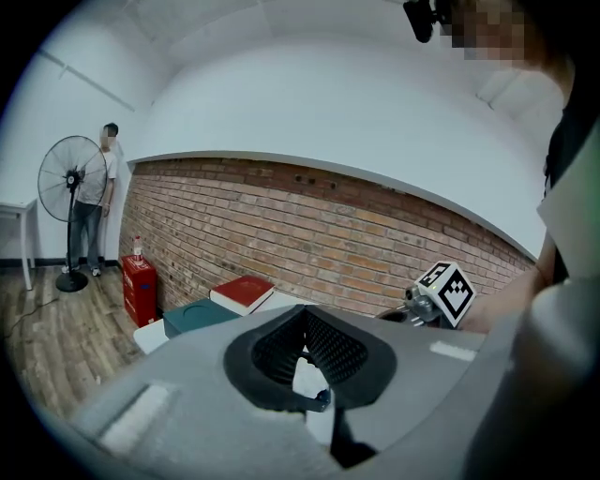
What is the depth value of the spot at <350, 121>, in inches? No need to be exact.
22in

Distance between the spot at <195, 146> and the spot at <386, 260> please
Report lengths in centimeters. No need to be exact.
134cm

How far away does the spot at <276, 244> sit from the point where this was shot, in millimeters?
744mm

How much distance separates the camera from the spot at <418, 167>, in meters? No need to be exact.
0.52m

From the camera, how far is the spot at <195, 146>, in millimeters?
700mm

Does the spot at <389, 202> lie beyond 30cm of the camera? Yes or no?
Yes

